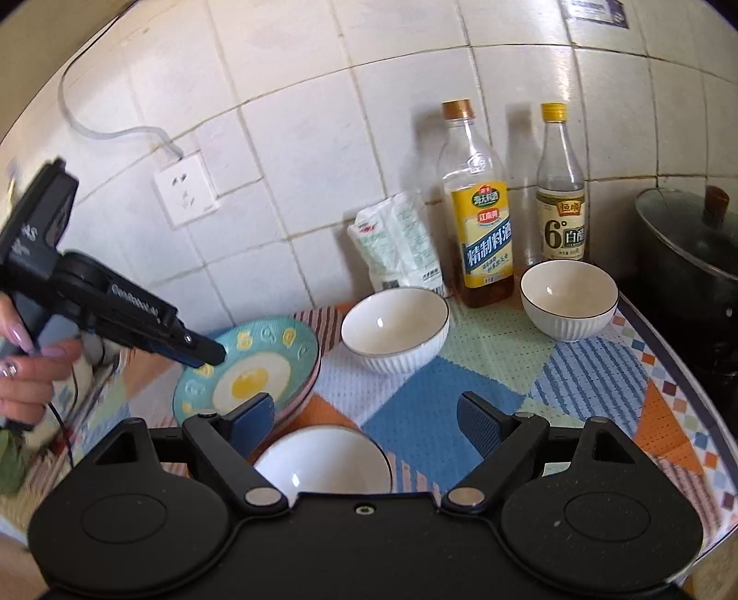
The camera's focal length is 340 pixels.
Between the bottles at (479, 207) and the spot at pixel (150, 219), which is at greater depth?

The spot at pixel (150, 219) is further away.

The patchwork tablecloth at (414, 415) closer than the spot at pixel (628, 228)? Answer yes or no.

Yes.

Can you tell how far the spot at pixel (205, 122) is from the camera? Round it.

About 37 cm.

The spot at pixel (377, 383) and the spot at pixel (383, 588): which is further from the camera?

The spot at pixel (377, 383), it's more distant.

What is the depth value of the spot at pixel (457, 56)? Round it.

Roughly 32 cm.

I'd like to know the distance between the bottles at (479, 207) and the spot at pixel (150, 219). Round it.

Roughly 48 cm.

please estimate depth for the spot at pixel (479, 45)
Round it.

Depth: 31 cm.

